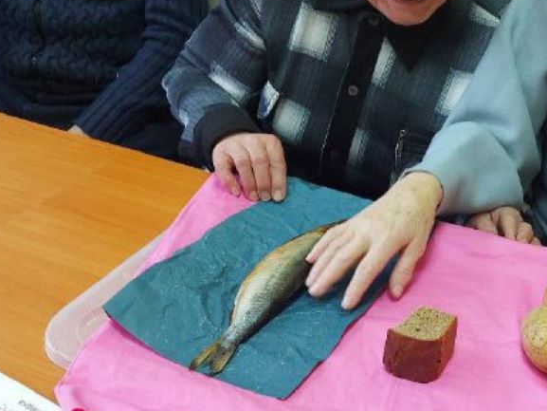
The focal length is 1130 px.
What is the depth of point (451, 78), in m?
1.527
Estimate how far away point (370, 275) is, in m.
1.182
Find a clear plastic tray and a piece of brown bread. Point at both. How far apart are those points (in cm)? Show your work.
Clear plastic tray: pixel (89, 308), depth ≈ 117.7 cm
Piece of brown bread: pixel (421, 345), depth ≈ 105.7 cm
Difference in the image plane ≈ 34.4 cm
Depth difference = 117.7 - 105.7 = 12.0 cm
Straight-line distance = √(difference in the image plane² + depth difference²) = √(34.4² + 12.0²) = 36.4 cm
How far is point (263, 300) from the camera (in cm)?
114.9
